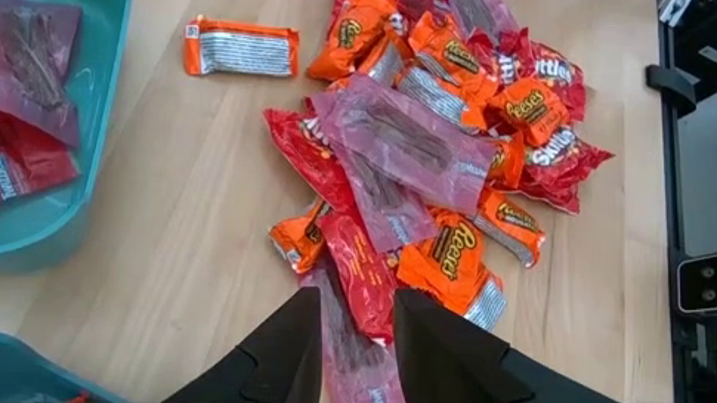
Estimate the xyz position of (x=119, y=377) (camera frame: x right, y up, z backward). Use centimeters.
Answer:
(-12.4, -9.1, -23.3)

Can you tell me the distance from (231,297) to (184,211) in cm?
5.9

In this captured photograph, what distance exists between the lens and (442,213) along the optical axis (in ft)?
1.07

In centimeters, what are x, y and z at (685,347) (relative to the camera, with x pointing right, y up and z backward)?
(24.7, -11.2, -37.5)

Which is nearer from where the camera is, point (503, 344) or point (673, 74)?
point (503, 344)

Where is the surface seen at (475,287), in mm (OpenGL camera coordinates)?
(73, -54, -306)

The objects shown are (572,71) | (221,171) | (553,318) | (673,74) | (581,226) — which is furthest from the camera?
(673,74)

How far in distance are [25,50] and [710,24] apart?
0.75 meters

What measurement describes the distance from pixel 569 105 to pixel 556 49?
7.9 centimetres

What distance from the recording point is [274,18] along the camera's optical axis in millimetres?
357

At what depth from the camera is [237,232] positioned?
28.5cm

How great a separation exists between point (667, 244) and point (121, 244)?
16.49 inches

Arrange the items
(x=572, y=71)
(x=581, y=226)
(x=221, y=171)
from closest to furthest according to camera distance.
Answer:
1. (x=221, y=171)
2. (x=581, y=226)
3. (x=572, y=71)

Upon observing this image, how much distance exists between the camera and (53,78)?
267 mm

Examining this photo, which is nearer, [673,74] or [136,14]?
[136,14]

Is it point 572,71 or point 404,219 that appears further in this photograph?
point 572,71

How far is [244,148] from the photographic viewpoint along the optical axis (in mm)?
308

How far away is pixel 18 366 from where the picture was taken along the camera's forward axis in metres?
0.18

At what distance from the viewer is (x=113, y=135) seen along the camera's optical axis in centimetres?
28.0

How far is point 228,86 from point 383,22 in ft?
0.39

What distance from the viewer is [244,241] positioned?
0.933ft

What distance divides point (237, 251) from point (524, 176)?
21.6cm

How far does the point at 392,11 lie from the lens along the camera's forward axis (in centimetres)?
34.7
